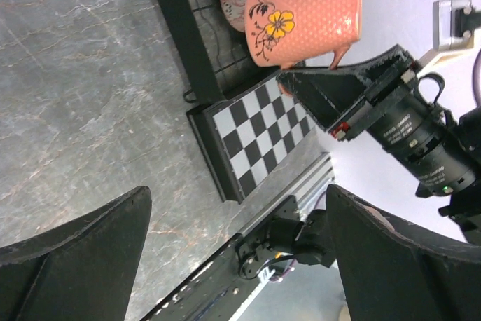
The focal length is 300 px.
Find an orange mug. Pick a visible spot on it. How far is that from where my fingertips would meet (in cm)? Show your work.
Where the fingertips would meet: at (236, 191), depth ~ 14.9 cm
Orange mug: at (302, 23), depth ~ 28.0 cm
Ahead = object depth - fingertip depth = 28.0 - 14.9 = 13.1 cm
Right of the fingertips ~ 5.9 cm
Down from the fingertips ~ -13.9 cm
Straight-line distance = sqrt(ahead**2 + right**2 + down**2) = sqrt(13.1**2 + 5.9**2 + (-13.9)**2) = 20.0 cm
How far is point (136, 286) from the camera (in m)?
0.377
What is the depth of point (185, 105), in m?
0.437
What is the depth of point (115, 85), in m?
0.359
